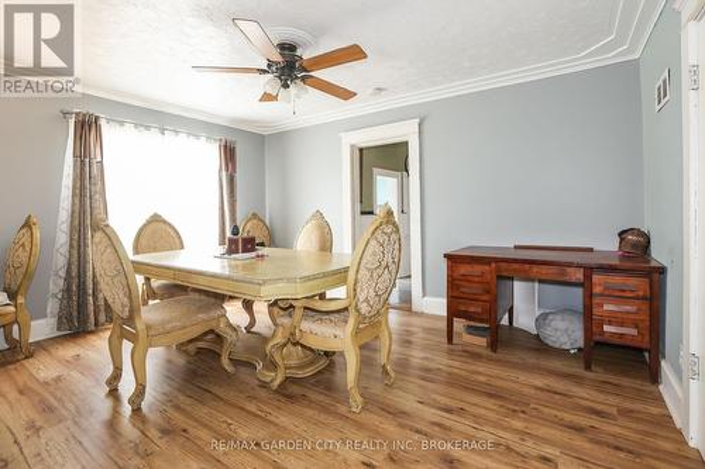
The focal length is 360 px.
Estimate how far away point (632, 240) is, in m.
2.576
